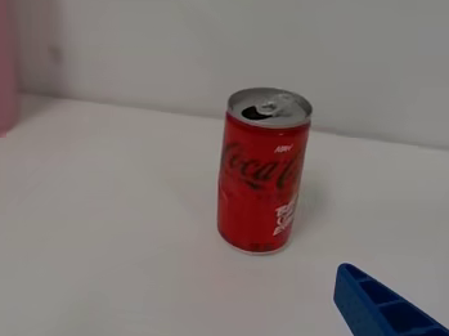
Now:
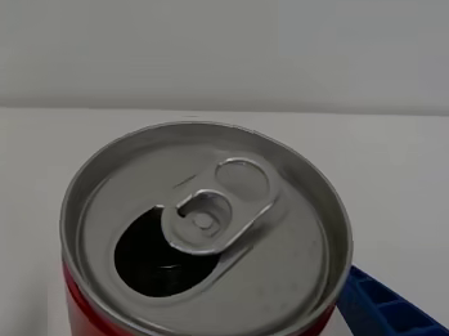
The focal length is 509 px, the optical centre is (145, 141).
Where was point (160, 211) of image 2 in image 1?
[256, 106]
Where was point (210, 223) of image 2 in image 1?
[271, 109]
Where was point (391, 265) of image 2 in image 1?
[377, 201]
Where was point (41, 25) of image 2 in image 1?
[211, 69]
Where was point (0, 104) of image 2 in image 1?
[180, 111]
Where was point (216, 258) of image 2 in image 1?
[271, 116]
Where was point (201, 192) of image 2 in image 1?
[270, 102]
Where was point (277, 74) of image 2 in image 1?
[338, 110]
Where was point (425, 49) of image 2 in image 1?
[429, 104]
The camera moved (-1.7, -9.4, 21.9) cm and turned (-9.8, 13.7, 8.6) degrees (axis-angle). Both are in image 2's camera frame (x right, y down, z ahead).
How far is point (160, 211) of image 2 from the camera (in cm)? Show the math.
In image 1: (256, 106)
Lens distortion: small
Corrected for the turn = (256, 106) rotated by (9.8, -13.7, -8.6) degrees = (121, 11)
Disparity in y = 11 − 211 = -200 px
Pixels from centre = 11 − 141 = -130 px
Depth = (focal length × move down − pixels from centre × move ahead) ÷ disparity = (509 × (-9.4) − (-130) × 21.9) ÷ (-200) = (-4784.6 − (-2847)) ÷ (-200) = -1937.6 ÷ (-200) = 9.7 cm
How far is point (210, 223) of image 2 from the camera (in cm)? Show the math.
In image 1: (271, 109)
Lens distortion: small
Corrected for the turn = (271, 109) rotated by (9.8, -13.7, -8.6) degrees = (136, 12)
Disparity in y = 12 − 223 = -211 px
Pixels from centre = 12 − 141 = -129 px
Depth = (focal length × move down − pixels from centre × move ahead) ÷ disparity = (509 × (-9.4) − (-129) × 21.9) ÷ (-211) = (-4784.6 − (-2825.1)) ÷ (-211) = -1959.5 ÷ (-211) = 9.3 cm
